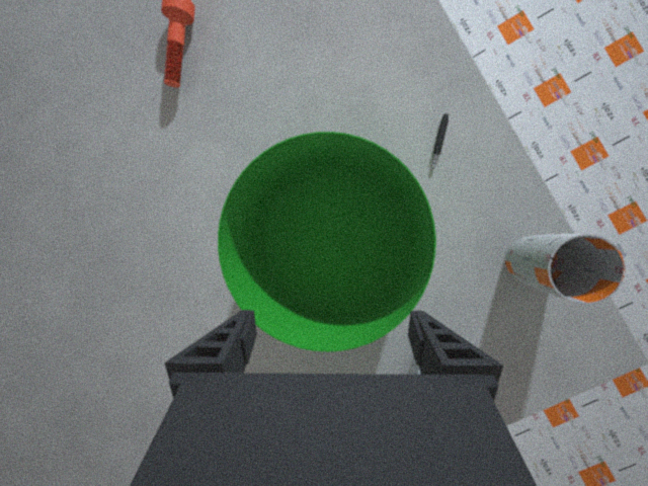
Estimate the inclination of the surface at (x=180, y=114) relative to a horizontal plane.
~0°
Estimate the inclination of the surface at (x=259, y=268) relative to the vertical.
~0°
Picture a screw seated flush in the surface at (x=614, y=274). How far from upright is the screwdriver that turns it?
~90°
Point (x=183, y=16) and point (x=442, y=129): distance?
~277 millimeters
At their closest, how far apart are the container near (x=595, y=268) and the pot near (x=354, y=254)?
~83 millimeters
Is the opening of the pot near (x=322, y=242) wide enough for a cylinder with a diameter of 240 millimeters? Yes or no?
no
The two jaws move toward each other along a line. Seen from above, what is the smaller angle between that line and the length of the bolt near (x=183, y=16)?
~84°
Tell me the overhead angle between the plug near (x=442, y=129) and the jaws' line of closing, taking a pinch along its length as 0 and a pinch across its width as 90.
~77°
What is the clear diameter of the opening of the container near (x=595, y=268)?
~47 millimeters
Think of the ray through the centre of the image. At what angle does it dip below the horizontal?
~82°
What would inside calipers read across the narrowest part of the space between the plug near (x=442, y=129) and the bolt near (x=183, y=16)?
~260 millimeters
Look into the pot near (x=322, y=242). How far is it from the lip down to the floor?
~105 millimeters
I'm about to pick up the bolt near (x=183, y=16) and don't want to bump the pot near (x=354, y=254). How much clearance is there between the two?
~147 millimeters
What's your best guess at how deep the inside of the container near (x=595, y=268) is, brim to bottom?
~76 millimeters
